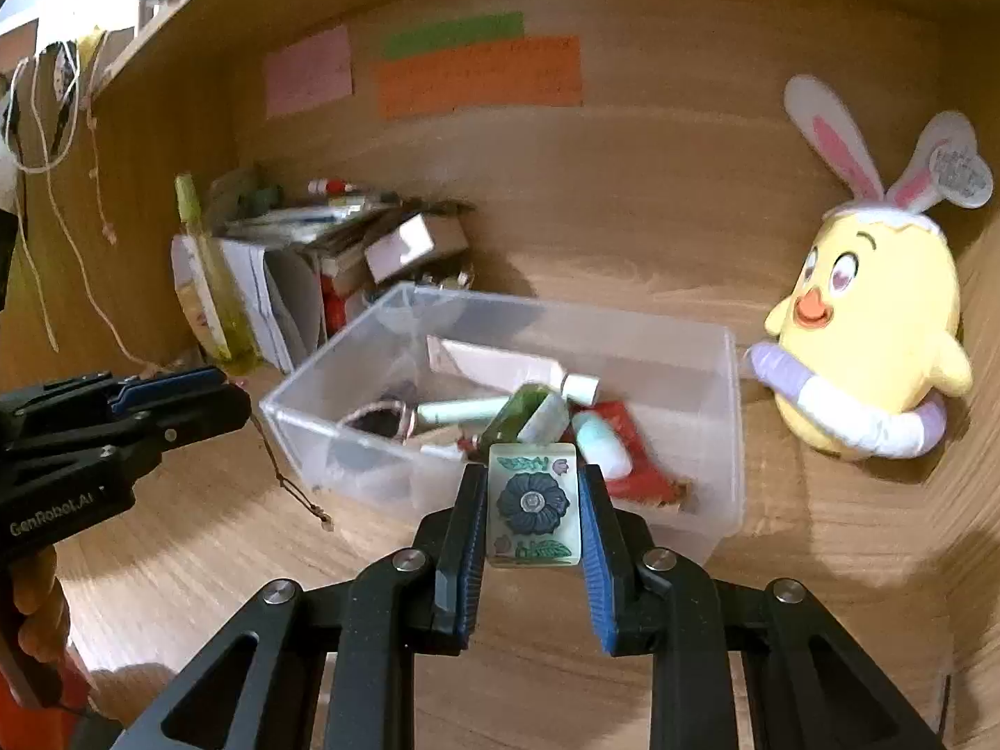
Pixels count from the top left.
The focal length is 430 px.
> Adding atmospheric haze in post, where far objects fade toward gray, which of the yellow chick plush seen at column 866, row 327 or the dark flower seen at column 533, row 502 would keep more of its original color?
the dark flower
> Suppose the robot is aiming for the dark flower seen at column 533, row 502 but is positioned above the yellow chick plush seen at column 866, row 327 by mistake. To fix this, should it move left or right?
left
> If I'm looking into the lens and want the yellow chick plush seen at column 866, row 327 moved next to the dark flower seen at column 533, row 502, do I move it to my right or left?
right
> If the photo is trimmed a little at a time from the bottom, which of the yellow chick plush seen at column 866, row 327 or the dark flower seen at column 533, row 502 gets cut off first?
the dark flower
